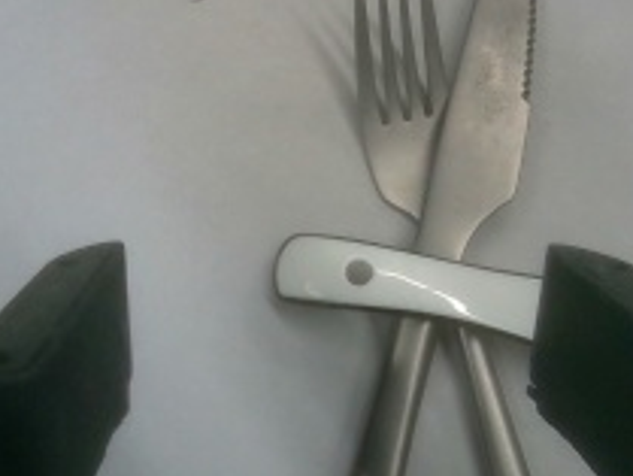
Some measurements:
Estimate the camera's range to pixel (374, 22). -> 18.3 cm
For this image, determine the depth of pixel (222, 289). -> 16.2 cm
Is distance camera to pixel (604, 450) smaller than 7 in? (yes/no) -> yes
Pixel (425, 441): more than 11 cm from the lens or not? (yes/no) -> yes
